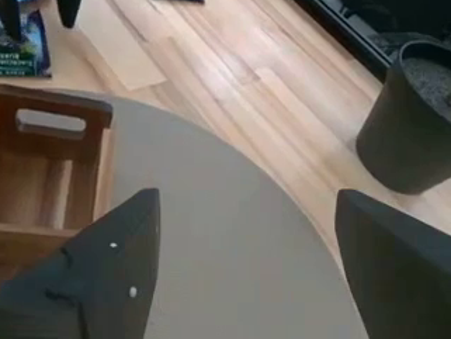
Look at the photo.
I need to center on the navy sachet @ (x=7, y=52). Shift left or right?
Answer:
Left.
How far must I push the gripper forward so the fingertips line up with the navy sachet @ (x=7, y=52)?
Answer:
About 26.7 cm.
